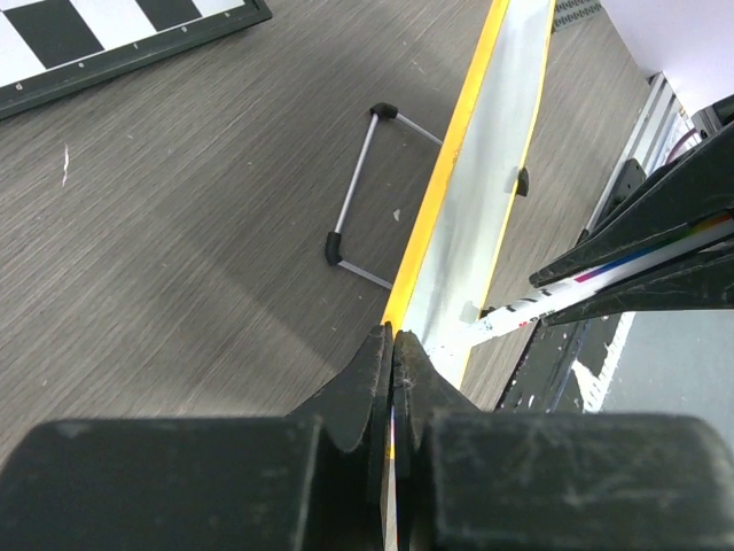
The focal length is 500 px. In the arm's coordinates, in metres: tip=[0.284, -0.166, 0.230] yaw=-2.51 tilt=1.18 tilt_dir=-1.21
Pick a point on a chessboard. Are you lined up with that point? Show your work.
Chessboard: pixel (8, 54)
Spot straight below the gripper: (213, 367)
Error right in the image ≈ -0.129 m
Error up in the image ≈ 0.165 m
Image right, in the arm's axes = (cos(yaw), sin(yaw)) = (cos(-2.51), sin(-2.51)) = (-0.807, -0.590)
Image up, in the arm's axes = (-sin(yaw), cos(yaw)) = (0.590, -0.807)
Move = error right × image right + error up × image up = -0.129 × (-0.807, -0.590) + 0.165 × (0.590, -0.807) = (0.201, -0.057) m
Goal = tip + move = (0.284, -0.166) + (0.201, -0.057) = (0.485, -0.223) m
Length of the move = √(0.201² + (-0.057)²) = 0.209 m
Lined up (within 0.02 m)? 0.209 ≥ 0.02, so no
